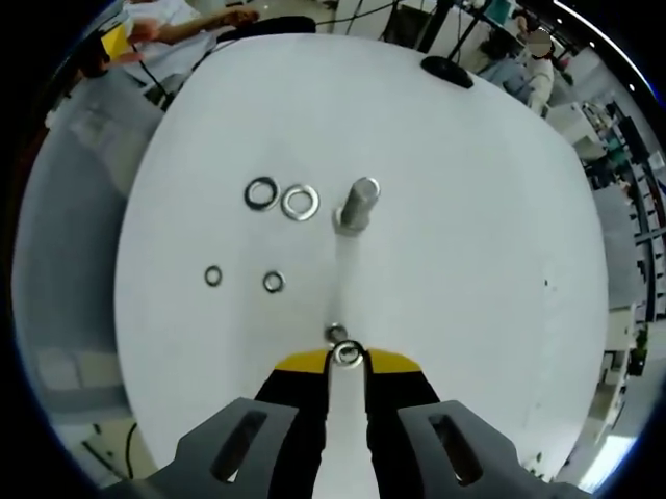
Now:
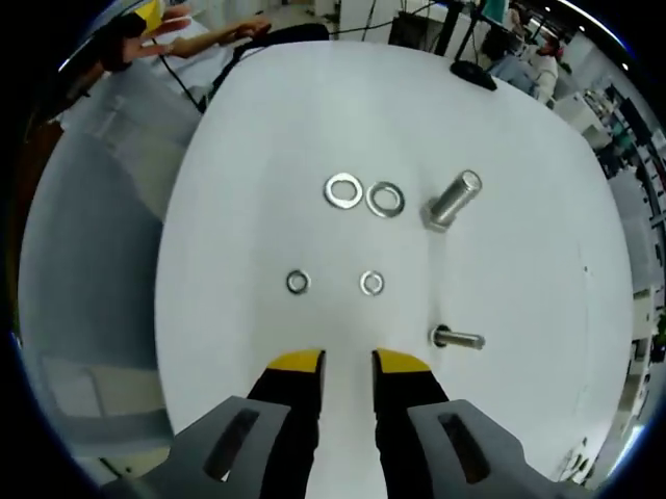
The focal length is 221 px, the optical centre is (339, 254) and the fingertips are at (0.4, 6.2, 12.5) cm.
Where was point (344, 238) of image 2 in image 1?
[255, 239]
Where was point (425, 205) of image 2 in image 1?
[336, 210]
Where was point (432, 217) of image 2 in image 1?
[342, 222]
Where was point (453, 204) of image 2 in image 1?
[356, 211]
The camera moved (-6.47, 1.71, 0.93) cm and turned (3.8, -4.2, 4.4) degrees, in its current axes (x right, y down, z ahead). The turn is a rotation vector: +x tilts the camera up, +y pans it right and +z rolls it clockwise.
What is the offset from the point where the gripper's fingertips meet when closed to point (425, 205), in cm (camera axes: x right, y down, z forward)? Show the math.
Same point in image 1: (336, 210)
Lens distortion: too large to triangulate
Estimated depth ≈ 19.3 cm
Right of the camera ≈ 8.0 cm
Down from the camera ≈ -4.6 cm
Offset = (right, down, depth) − fingertips = (8.0, -4.6, 19.3) − (0.4, 6.2, 12.5) = (7.6, -10.8, 6.8) cm
Is that point where the fingertips would close? no
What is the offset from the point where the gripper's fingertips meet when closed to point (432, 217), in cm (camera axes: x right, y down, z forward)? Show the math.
Same point in image 1: (342, 222)
Lens distortion: too large to triangulate
Estimated depth ≈ 17.9 cm
Right of the camera ≈ 8.1 cm
Down from the camera ≈ -3.2 cm
Offset = (right, down, depth) − fingertips = (8.1, -3.2, 17.9) − (0.4, 6.2, 12.5) = (7.7, -9.4, 5.4) cm
Is that point where the fingertips would close? no
